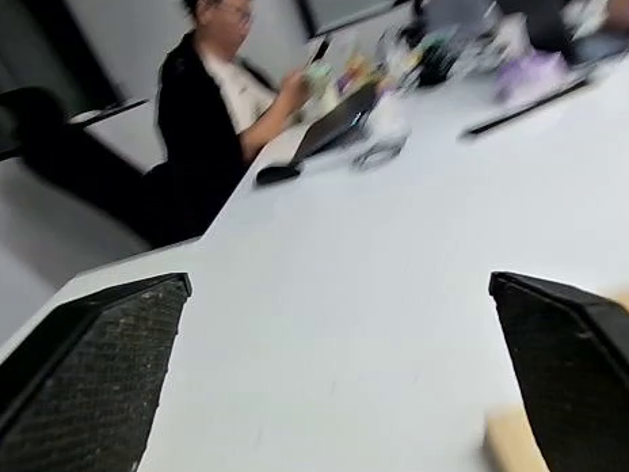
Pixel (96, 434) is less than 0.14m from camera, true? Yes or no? Yes
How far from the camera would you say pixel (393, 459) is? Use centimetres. Approximately 24.1cm.
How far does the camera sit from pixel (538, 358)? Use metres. 0.075m or so.
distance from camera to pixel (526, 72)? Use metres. The camera is 0.740m from pixel (526, 72).
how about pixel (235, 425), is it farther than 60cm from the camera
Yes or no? No
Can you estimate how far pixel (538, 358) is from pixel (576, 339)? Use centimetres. They're about 1.3cm apart.
